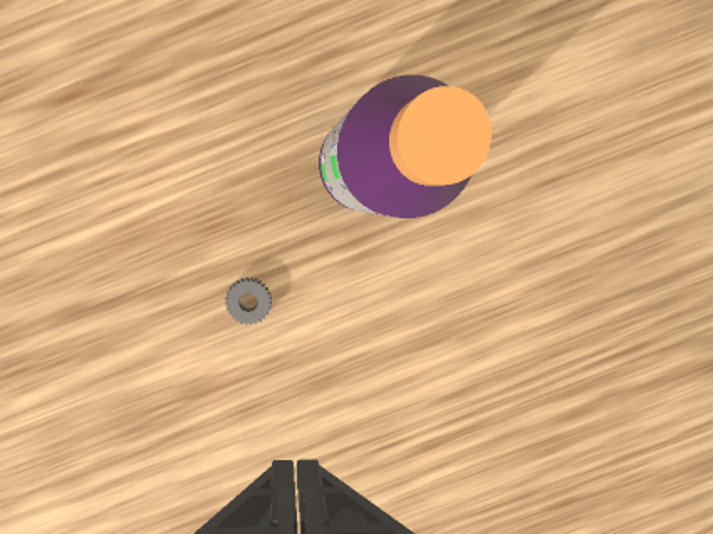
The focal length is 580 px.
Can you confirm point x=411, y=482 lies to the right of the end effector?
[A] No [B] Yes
B

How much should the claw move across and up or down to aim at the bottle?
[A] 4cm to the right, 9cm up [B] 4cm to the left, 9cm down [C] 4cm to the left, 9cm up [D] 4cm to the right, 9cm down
A

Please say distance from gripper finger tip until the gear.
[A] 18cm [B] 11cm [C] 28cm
A

